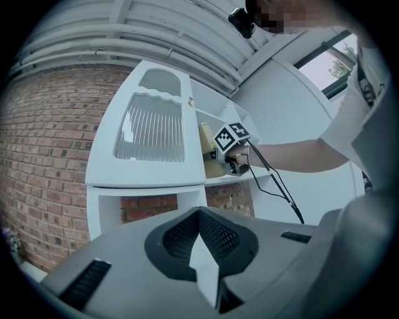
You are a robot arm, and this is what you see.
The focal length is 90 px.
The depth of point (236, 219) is 75 millimeters.
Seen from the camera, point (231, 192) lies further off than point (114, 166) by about 620 millimeters.
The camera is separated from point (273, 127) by 870 millimeters.
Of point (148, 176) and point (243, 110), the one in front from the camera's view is point (148, 176).
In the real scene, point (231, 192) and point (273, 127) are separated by 857 millimeters, point to point.
